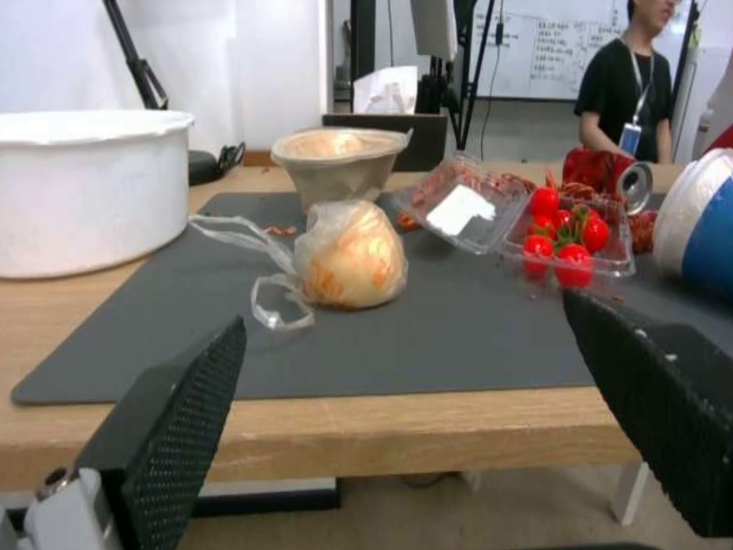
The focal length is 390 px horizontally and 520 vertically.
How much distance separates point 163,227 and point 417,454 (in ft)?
1.02

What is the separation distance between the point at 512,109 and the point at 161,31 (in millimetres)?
2476

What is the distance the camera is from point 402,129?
2.283 feet

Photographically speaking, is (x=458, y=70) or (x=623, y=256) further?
(x=458, y=70)

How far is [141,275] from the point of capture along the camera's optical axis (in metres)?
0.34

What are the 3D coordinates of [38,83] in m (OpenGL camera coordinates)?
(-0.622, 0.271, -0.725)

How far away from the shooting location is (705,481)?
69 millimetres

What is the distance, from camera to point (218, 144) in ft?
2.56

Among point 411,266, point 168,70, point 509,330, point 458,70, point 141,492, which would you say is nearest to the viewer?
point 141,492

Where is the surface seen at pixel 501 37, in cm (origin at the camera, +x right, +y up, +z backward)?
(84.0, 111.1, -238.8)

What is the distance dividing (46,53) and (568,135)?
115.80 inches

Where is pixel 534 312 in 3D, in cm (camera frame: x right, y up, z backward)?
(12.9, -2.2, -29.3)

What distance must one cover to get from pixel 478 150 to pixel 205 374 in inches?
112.97

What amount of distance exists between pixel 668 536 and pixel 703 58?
2.54 m

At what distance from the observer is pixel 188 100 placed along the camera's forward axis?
2.481 ft

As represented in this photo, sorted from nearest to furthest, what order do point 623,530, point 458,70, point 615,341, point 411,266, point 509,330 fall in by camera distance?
point 615,341 → point 509,330 → point 411,266 → point 623,530 → point 458,70

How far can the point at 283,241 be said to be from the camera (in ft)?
1.34

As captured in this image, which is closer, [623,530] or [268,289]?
[268,289]

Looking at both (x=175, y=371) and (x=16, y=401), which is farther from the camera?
(x=16, y=401)

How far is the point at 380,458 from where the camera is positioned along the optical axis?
196 mm

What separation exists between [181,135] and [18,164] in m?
0.13

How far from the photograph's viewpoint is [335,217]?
28.5cm

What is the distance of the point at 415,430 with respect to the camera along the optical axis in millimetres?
194
